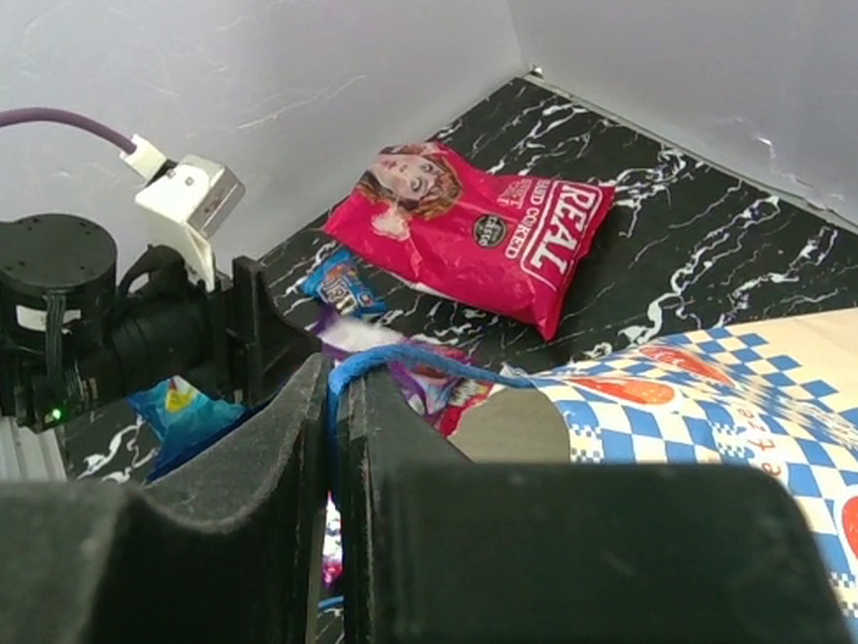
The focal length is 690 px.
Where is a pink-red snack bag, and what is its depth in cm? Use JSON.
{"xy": [495, 244], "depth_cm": 62.6}
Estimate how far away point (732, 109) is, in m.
0.66
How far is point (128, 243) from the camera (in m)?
0.78
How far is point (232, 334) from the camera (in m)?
0.43
